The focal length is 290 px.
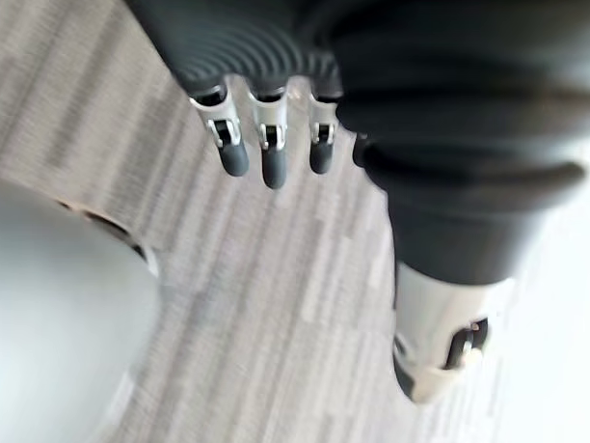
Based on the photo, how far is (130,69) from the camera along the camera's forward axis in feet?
1.829

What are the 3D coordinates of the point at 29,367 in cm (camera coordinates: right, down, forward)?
(-10.7, 5.9, 11.8)

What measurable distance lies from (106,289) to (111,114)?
0.493 m

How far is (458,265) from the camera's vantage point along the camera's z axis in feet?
0.211

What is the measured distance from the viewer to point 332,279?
2.464 ft

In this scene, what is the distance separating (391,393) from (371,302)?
0.290 metres

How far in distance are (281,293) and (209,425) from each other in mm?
302

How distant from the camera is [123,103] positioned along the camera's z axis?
1.804 feet

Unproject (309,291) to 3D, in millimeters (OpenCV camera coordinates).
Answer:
(39, 175, 720)

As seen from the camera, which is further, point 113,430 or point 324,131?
point 113,430

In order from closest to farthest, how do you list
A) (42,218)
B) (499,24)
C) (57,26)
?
(499,24)
(42,218)
(57,26)

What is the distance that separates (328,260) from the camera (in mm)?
748

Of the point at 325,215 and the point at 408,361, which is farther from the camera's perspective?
the point at 325,215

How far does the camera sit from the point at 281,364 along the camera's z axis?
67.8cm

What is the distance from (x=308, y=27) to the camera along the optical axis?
6.3cm

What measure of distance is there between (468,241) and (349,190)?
740mm

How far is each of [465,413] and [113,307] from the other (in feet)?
4.079

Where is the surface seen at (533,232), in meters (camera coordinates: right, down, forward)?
(0.051, 0.002, 0.061)

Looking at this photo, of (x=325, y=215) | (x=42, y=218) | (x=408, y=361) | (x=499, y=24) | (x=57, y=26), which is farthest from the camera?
(x=325, y=215)

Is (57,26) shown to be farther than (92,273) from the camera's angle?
Yes

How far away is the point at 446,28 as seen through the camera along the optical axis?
0.156ft

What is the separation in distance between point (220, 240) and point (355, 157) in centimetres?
56.0

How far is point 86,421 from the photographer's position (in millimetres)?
149
